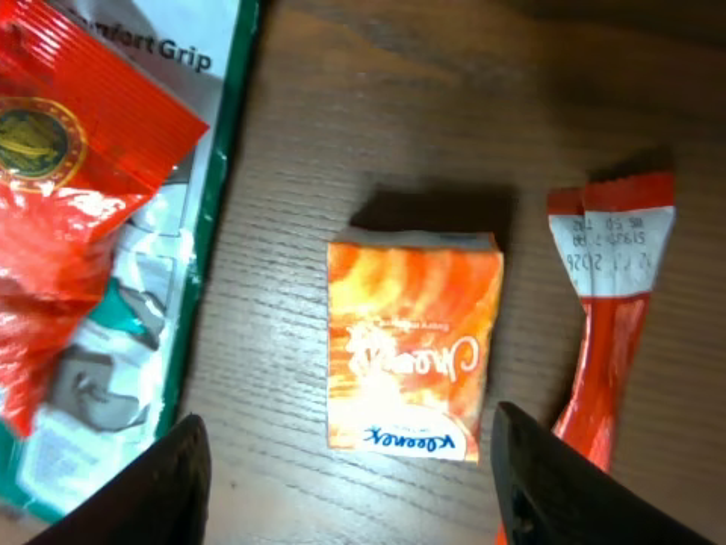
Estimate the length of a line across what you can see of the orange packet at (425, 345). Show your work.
True span ≈ 4.7 cm
Endpoints: (328, 342), (487, 347)
Apparent span = √((487 − 328)² + (347 − 342)²) = 159 px
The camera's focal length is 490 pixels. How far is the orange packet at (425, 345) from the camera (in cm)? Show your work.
Distance from the camera = focal length × true span ÷ apparent span = 490 × 4.7 ÷ 159 = 14.5 cm
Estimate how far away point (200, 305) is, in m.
0.194
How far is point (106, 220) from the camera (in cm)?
14.4
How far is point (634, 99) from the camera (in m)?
0.140
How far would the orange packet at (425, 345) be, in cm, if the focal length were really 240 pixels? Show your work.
Distance from the camera = focal length × true span ÷ apparent span = 240 × 4.7 ÷ 159 = 7.1 cm
